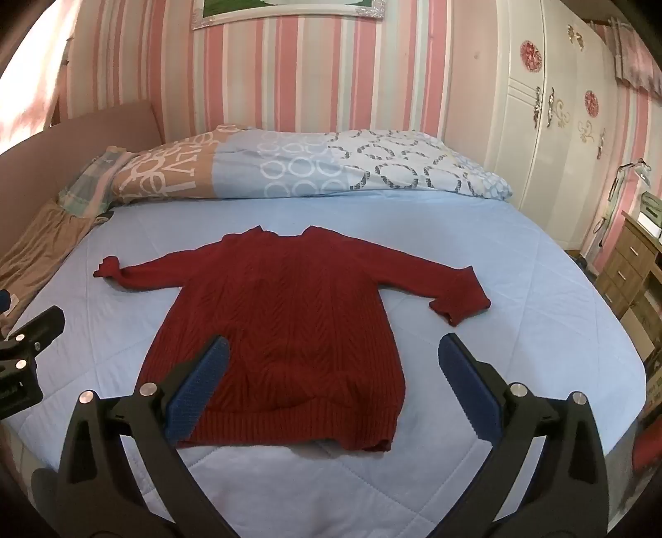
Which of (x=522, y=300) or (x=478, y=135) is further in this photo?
(x=478, y=135)

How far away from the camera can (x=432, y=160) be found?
101.1 cm

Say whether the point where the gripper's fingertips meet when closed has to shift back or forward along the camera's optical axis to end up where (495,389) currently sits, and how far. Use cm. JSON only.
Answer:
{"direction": "back", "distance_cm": 6.4}

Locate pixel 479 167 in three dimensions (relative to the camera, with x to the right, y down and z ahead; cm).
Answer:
(77.7, -51.1, 110.7)

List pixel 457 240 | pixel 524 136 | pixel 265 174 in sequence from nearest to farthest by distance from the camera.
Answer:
1. pixel 457 240
2. pixel 265 174
3. pixel 524 136

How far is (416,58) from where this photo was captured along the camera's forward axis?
4.208ft

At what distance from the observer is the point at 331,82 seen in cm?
142.1

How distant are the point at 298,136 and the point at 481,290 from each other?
3.404 ft

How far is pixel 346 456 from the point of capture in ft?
0.824

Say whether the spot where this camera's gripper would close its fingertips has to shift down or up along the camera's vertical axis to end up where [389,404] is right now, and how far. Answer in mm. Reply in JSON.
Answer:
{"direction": "down", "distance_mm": 140}

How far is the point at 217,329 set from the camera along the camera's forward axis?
1.273 feet

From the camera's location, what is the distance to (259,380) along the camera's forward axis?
0.300 m

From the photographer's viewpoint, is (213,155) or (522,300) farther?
(213,155)

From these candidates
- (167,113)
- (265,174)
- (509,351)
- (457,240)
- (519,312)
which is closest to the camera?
(509,351)

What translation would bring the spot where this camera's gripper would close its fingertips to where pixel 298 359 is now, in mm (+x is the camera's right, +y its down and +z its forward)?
(-47, 98, 217)

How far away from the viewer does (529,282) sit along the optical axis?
20.74 inches

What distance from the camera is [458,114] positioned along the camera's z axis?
1.374 meters

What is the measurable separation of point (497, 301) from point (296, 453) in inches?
19.55

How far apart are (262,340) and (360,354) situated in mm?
149

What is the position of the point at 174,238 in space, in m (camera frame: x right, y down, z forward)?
(-0.463, -0.079, 0.652)

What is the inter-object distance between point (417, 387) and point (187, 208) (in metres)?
0.903

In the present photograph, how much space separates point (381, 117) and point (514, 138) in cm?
92.9

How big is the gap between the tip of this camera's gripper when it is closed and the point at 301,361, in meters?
0.239

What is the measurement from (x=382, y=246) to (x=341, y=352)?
33.4cm

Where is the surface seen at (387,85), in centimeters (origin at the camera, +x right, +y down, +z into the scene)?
(39.0, -124.7, 143.2)

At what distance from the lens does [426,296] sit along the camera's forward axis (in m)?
0.494

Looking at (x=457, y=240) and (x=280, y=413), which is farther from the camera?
(x=457, y=240)
